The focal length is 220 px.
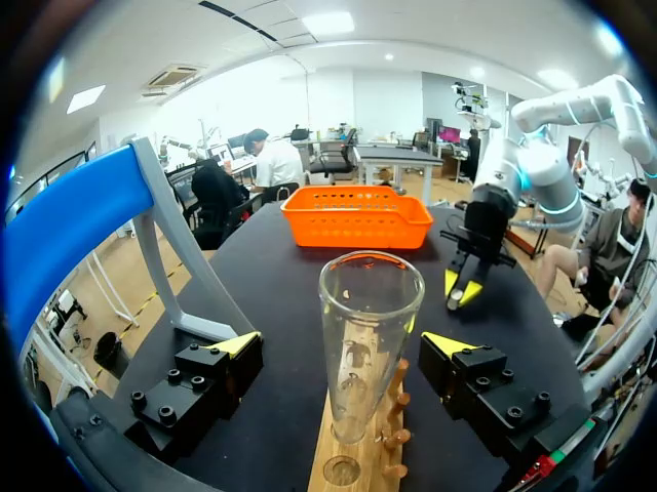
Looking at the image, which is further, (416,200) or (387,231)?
(416,200)

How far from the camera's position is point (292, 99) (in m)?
3.995

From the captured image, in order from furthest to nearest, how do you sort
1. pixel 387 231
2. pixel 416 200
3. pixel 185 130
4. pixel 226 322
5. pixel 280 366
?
pixel 185 130 → pixel 416 200 → pixel 387 231 → pixel 226 322 → pixel 280 366

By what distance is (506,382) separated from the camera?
0.050 metres

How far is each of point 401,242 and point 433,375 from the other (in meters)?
0.352

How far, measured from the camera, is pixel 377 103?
3941 millimetres

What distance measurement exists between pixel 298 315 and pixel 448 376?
25.7cm

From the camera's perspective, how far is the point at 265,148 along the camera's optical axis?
144.9 centimetres

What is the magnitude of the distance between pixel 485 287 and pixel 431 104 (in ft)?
17.648

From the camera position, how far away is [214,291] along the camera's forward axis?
0.200m

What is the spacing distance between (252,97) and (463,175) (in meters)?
5.176

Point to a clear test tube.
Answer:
(370,309)

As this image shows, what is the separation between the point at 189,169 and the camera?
0.865 m

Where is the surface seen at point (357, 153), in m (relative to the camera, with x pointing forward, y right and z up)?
(1.735, 0.163, 0.894)

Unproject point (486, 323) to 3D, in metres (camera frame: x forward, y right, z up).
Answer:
(0.259, 0.218, -0.100)

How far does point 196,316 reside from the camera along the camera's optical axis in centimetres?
29.6

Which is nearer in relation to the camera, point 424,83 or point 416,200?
point 416,200

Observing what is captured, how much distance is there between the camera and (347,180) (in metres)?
3.471
